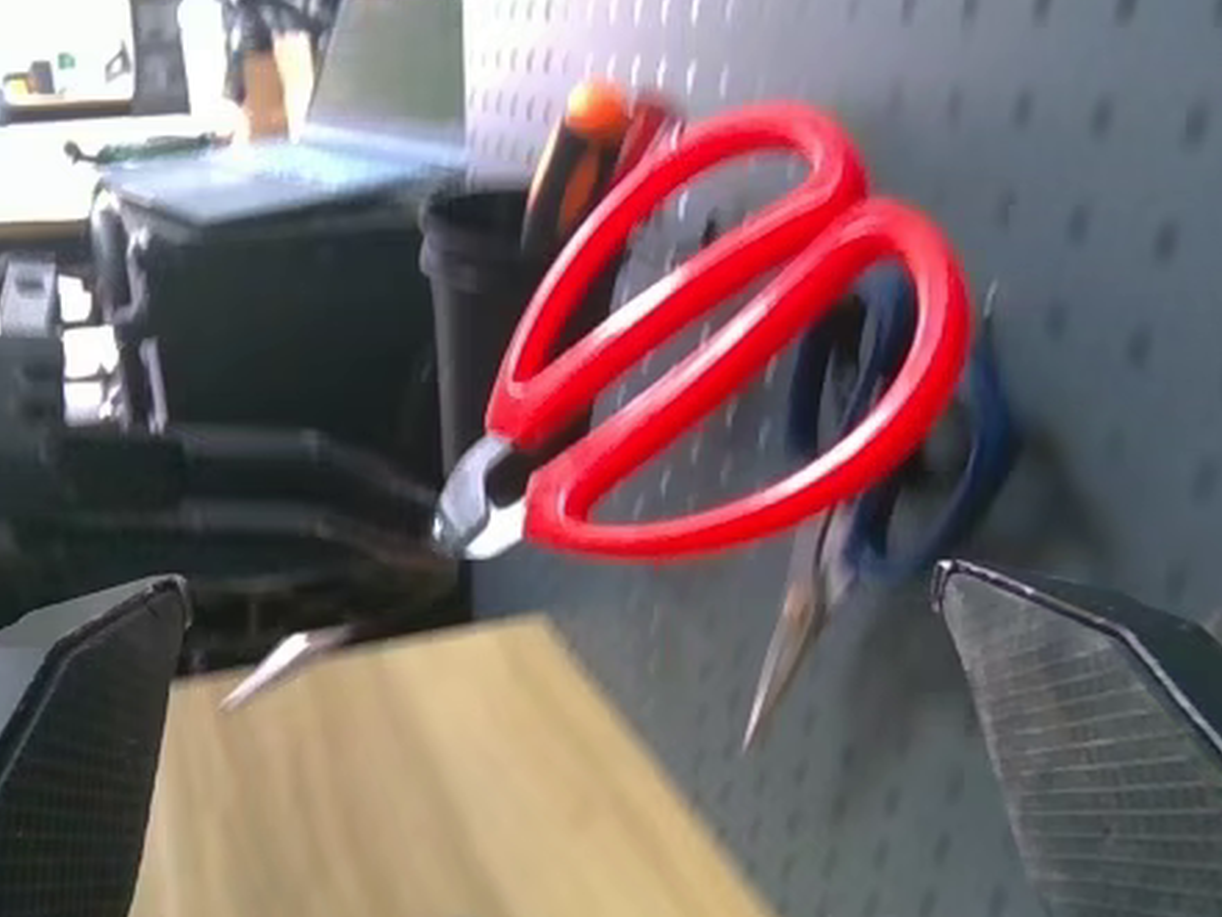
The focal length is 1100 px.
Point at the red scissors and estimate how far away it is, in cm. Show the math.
Position in the image: (824, 231)
Edge pixels: (539, 542), (882, 199)
Span in the image = √((882 − 539)² + (542 − 199)²) = 485 px
Actual span ≈ 8.4 cm
Depth = focal length × actual span ÷ span in the image = 1100 × 8.4 ÷ 485 = 19.1 cm
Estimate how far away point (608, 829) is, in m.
0.488
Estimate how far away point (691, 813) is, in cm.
49.2
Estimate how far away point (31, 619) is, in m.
0.089
